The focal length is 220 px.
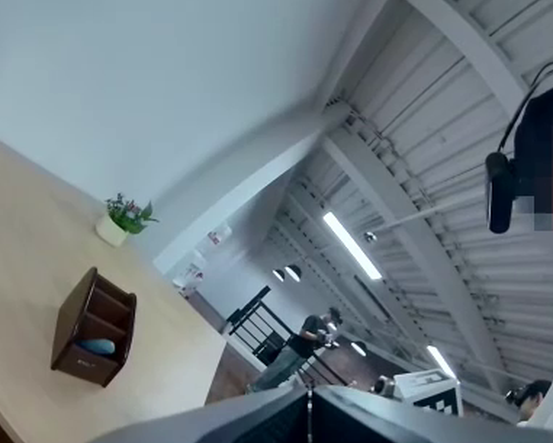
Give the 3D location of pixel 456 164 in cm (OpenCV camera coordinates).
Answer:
(140.2, -54.1, 145.2)

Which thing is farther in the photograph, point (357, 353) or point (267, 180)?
point (357, 353)

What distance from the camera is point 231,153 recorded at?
5.517 ft

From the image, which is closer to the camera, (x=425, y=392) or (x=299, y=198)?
(x=425, y=392)

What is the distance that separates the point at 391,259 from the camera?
294.8 centimetres

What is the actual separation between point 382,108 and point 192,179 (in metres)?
1.629

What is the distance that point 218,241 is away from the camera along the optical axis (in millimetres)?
2206

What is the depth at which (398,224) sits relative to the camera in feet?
6.472

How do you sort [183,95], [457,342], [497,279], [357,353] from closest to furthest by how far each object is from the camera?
1. [183,95]
2. [497,279]
3. [457,342]
4. [357,353]

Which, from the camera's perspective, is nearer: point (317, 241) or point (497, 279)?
point (497, 279)

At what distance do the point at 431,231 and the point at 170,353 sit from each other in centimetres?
243.3

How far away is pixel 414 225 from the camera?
1.964 metres

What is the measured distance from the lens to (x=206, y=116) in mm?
1200

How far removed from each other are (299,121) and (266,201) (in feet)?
5.914

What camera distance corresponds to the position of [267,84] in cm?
131.5

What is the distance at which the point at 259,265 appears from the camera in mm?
4232

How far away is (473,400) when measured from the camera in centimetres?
189.5

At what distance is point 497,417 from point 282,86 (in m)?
4.907

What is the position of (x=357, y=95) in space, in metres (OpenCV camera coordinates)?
(0.681, -1.176, 1.864)

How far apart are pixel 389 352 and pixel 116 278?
4575 millimetres

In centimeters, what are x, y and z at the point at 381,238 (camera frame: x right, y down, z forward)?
(145.4, 20.0, 286.2)

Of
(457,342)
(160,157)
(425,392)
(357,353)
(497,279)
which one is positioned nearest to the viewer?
(425,392)

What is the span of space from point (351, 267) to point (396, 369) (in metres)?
2.448
